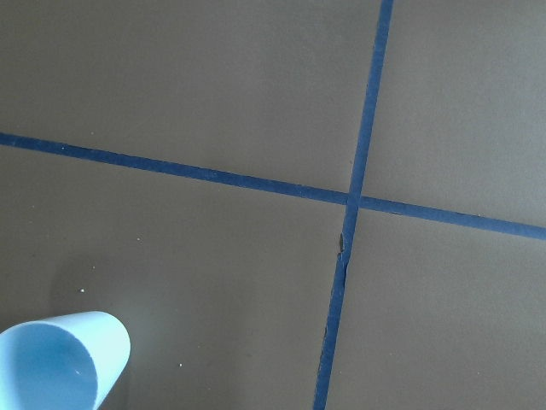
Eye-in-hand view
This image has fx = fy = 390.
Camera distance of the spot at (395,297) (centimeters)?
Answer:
Approx. 32.0 centimeters
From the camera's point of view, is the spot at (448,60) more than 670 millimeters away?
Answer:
Nope
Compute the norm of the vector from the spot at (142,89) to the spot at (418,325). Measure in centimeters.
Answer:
Approx. 29.7 centimeters
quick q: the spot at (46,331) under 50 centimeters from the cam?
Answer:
Yep
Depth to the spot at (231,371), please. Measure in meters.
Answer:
Approx. 0.316 meters
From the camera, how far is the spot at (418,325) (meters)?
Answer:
Approx. 0.319 meters
